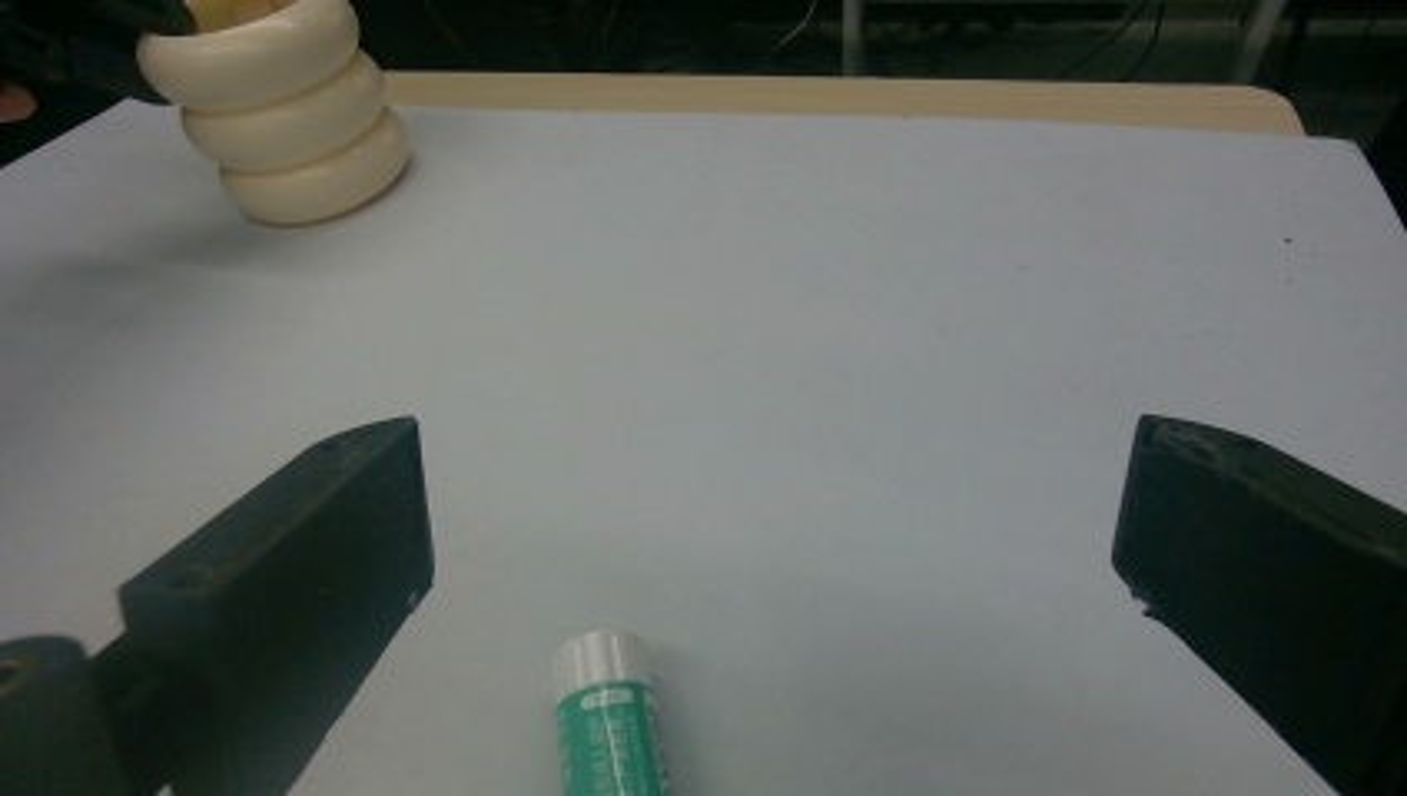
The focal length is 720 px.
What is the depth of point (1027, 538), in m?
0.214
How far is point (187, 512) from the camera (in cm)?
26.1
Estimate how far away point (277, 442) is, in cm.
28.0
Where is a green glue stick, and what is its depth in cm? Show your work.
Pixel: (618, 724)
Edge pixels: (557, 718), (653, 711)
Apparent size = √((653 - 557)² + (718 - 711)²) = 96 px
True size ≈ 2.4 cm
Depth = focal length · true size / apparent size = 720 · 2.4 / 96 = 18.0 cm
